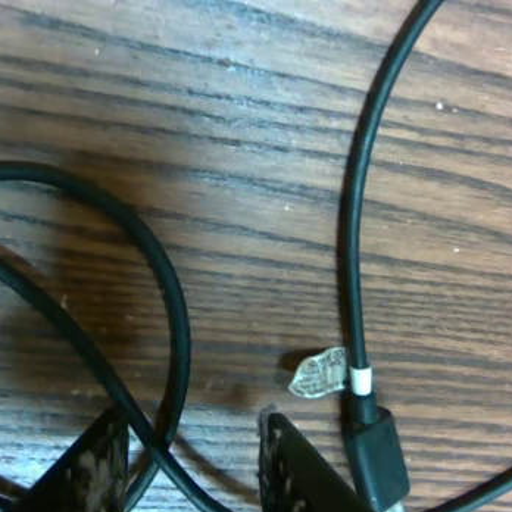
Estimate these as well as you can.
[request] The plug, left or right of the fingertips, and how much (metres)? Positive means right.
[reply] 0.038
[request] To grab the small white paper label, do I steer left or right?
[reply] right
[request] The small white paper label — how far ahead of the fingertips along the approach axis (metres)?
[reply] 0.011
